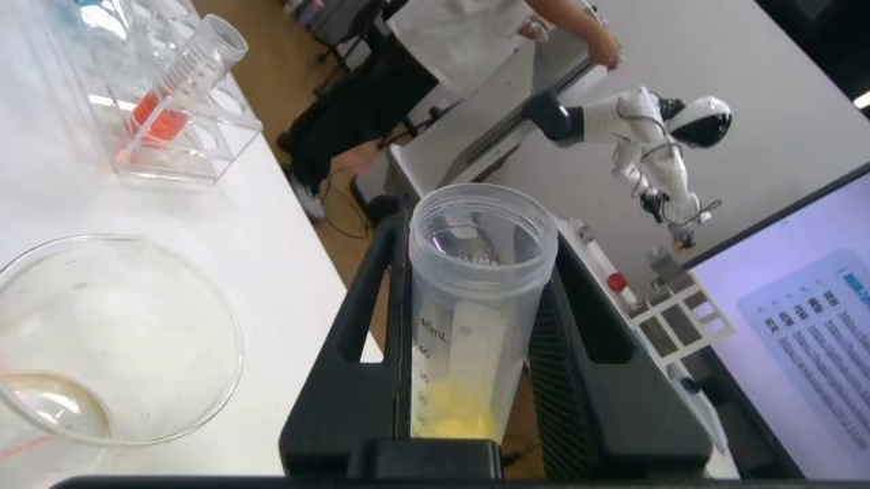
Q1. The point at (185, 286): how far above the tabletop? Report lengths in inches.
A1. 4

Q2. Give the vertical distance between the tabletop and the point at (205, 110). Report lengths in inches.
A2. 3

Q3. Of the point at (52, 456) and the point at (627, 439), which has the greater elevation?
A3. point at (627, 439)

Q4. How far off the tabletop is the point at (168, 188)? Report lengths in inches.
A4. 0

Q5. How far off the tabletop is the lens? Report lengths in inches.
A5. 10

